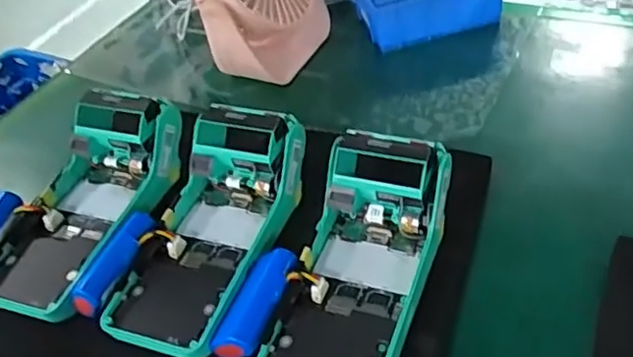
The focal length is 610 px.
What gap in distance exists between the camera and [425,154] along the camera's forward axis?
373 millimetres

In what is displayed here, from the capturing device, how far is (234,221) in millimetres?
437

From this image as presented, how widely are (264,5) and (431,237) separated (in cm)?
26.2

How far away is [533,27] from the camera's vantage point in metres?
0.57

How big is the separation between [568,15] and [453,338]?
0.39 meters

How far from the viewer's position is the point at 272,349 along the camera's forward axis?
1.170 feet

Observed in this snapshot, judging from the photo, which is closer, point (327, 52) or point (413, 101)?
point (413, 101)

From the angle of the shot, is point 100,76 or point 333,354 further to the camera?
point 100,76

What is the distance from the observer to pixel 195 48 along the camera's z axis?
625mm

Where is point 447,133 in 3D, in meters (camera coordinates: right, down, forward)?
(0.106, -0.037, 0.487)

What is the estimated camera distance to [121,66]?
2.006ft

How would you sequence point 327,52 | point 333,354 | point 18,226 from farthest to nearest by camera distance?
point 327,52 → point 18,226 → point 333,354

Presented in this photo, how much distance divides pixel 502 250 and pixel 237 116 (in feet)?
0.67

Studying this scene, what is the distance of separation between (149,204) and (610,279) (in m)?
0.32

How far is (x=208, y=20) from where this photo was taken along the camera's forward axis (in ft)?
1.72

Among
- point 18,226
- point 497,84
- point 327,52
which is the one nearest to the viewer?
point 18,226

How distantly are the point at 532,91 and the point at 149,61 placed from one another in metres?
0.37

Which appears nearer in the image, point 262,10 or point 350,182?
point 350,182

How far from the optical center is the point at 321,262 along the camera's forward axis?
1.325 ft

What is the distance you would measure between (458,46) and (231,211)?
28.3 cm

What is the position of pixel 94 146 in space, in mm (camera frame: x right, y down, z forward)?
(-164, -25, 472)

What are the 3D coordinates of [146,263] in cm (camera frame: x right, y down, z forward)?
(-10.9, 5.4, 41.2)

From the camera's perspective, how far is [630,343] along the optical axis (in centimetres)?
33.6
